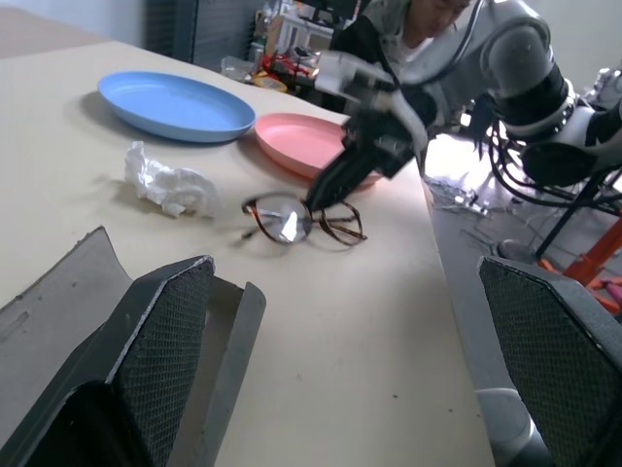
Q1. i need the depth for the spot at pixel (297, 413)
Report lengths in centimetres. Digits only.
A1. 20.7

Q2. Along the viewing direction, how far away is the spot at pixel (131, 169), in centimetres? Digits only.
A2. 32.2

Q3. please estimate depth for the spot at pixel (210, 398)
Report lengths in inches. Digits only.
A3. 6.8

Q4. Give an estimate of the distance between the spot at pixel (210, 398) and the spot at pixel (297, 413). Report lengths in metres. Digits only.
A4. 0.056

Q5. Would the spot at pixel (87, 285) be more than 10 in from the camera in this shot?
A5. no

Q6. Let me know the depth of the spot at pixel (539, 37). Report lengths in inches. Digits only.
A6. 12.4

